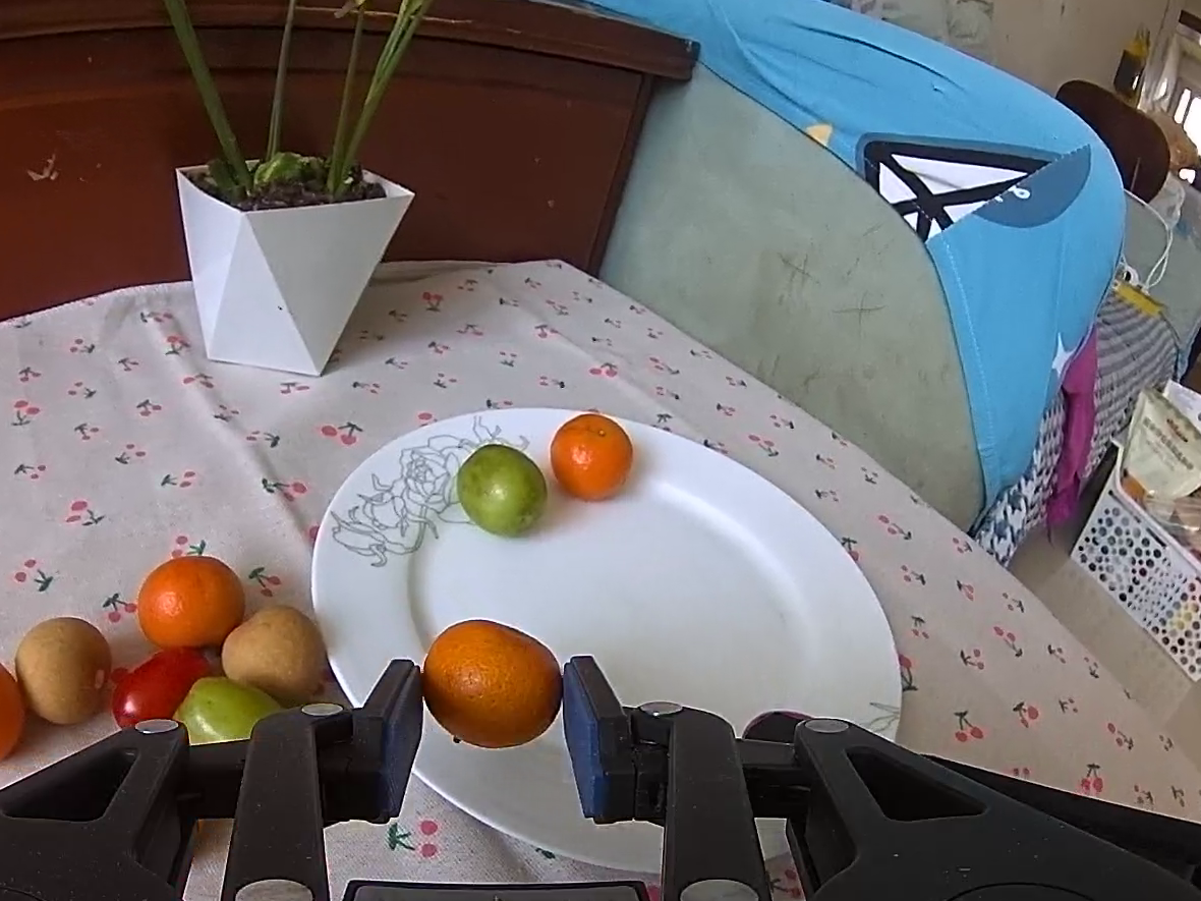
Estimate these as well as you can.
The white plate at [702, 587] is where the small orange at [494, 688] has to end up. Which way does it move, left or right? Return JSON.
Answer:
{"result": "right"}
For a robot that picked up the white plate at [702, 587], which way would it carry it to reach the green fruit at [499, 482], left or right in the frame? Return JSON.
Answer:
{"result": "left"}
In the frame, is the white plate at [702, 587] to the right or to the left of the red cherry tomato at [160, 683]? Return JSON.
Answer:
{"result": "right"}
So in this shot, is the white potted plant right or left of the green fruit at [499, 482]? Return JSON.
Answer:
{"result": "left"}
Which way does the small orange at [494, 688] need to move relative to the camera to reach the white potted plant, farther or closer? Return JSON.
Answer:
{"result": "farther"}
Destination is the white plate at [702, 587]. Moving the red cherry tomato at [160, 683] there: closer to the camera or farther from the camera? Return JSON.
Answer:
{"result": "farther"}
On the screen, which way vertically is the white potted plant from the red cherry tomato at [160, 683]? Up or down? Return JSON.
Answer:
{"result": "up"}
